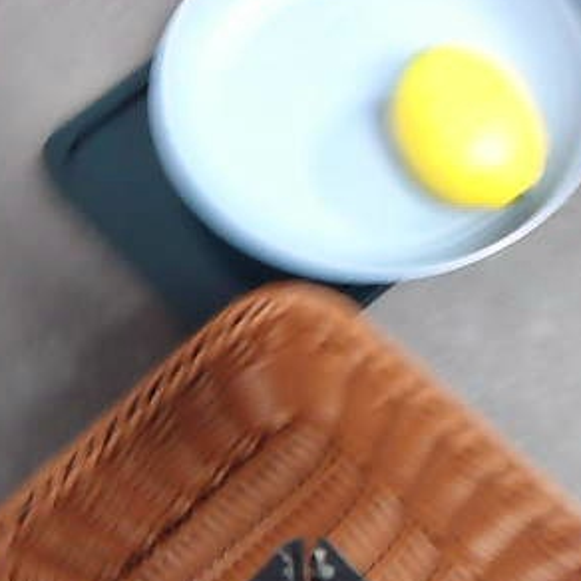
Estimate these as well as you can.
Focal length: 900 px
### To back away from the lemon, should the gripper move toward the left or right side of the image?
Left

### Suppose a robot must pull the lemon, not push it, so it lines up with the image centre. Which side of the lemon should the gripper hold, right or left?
Left

